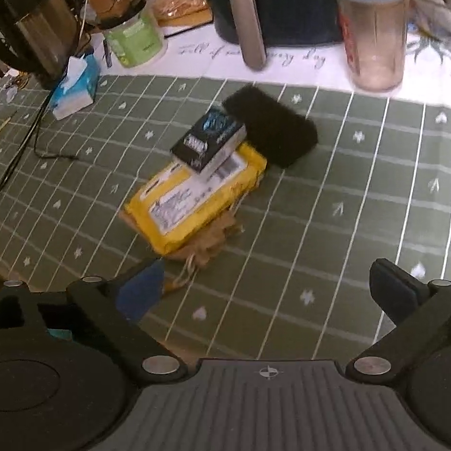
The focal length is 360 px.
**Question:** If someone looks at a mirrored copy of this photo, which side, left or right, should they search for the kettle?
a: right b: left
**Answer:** a

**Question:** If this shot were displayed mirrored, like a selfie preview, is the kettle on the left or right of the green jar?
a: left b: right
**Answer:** b

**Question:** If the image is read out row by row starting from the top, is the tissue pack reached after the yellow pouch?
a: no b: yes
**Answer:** a

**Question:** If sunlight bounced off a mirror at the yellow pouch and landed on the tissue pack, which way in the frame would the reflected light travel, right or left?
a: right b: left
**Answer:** b

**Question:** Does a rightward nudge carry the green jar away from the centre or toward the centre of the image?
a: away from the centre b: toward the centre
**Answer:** b

